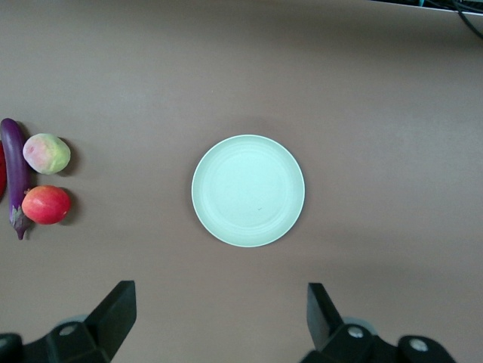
Quick check: width of the green plate in metres? -> Roughly 0.225 m
